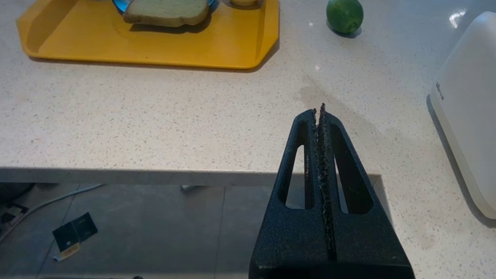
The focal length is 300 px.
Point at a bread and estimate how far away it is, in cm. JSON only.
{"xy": [162, 9], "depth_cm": 52.8}
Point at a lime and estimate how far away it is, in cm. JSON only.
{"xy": [344, 8], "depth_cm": 55.3}
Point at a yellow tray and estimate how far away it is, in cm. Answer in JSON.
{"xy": [73, 28], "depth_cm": 53.0}
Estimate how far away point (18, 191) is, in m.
1.199
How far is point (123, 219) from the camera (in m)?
1.191
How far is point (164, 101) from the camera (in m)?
0.444
